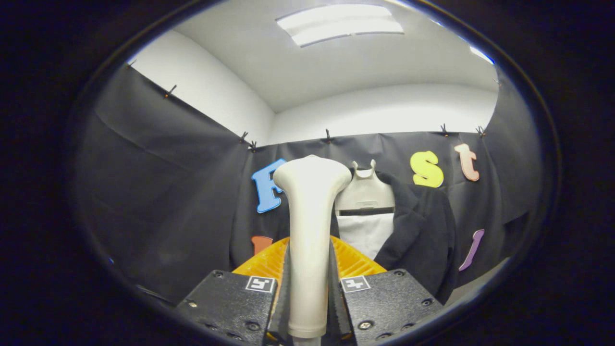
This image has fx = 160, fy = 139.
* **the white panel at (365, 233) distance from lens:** 26.4 cm
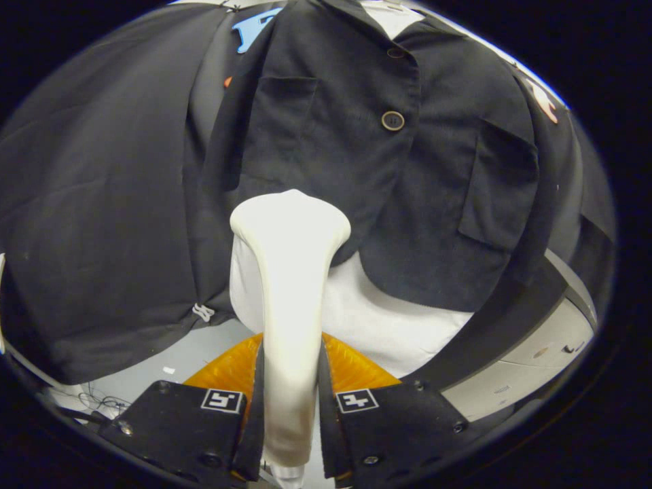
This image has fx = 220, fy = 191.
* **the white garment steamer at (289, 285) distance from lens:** 12.8 cm
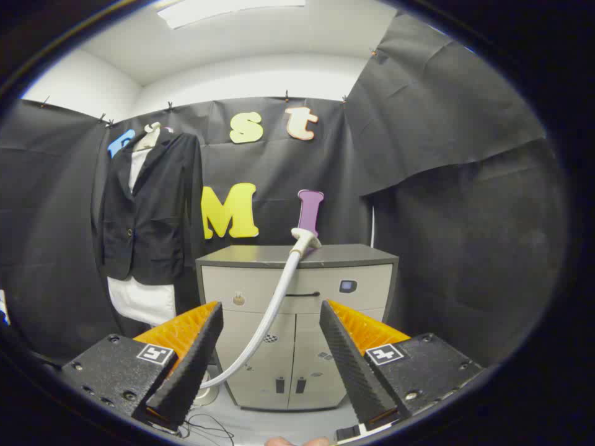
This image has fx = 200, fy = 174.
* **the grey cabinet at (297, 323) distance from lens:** 48.3 cm
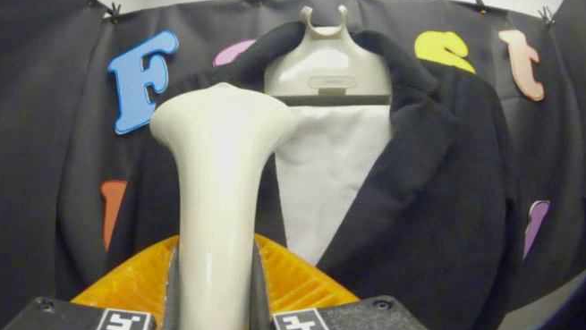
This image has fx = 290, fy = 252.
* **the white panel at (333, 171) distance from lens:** 25.0 cm
